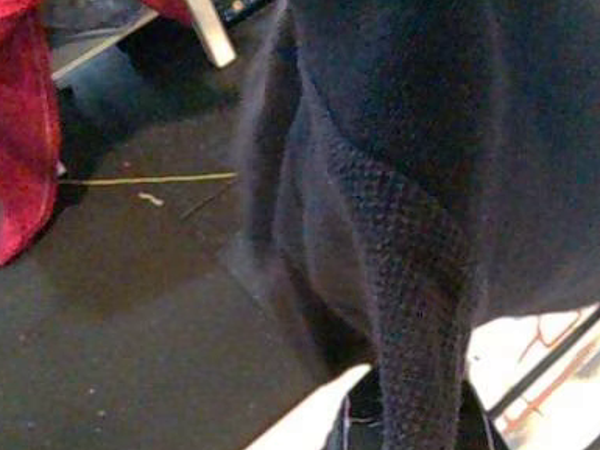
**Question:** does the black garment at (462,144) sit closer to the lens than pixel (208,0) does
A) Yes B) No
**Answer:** A

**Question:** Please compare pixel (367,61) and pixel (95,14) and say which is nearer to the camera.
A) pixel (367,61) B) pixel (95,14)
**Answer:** A

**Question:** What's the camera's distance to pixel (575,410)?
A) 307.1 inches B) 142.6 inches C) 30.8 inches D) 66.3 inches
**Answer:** C

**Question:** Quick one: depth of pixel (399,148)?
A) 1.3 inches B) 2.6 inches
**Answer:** B

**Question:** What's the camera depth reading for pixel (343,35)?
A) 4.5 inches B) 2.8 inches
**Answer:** B

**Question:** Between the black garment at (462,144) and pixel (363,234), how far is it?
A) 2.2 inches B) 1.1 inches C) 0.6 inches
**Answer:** C

